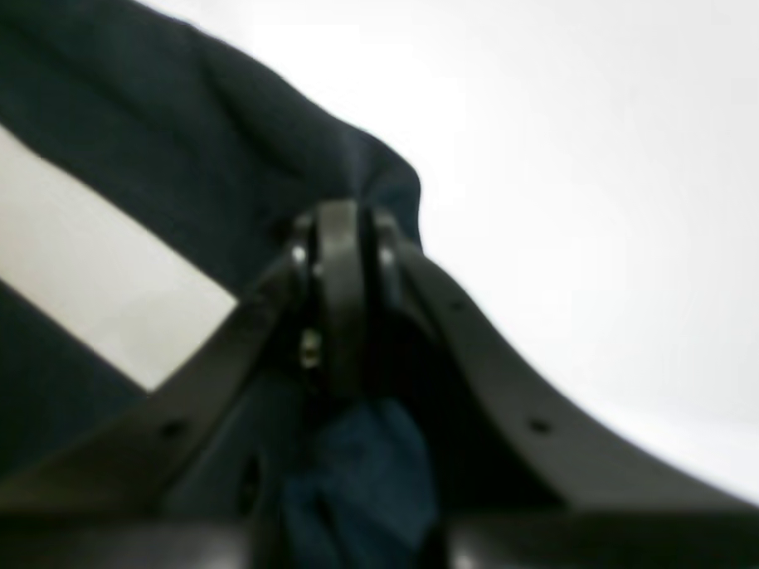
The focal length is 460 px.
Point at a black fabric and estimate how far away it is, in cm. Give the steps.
Position in the image: (154, 111)
Opposite edges: (86, 183), (189, 25)
Size in pixels = sqrt((189 - 86)^2 + (183 - 25)^2) = 189 px
True size ≈ 7.3 cm
Depth = focal length * true size / size in pixels = 460 * 7.3 / 189 = 17.8 cm
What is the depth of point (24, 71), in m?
0.169
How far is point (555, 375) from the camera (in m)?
0.192
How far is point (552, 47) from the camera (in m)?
0.217
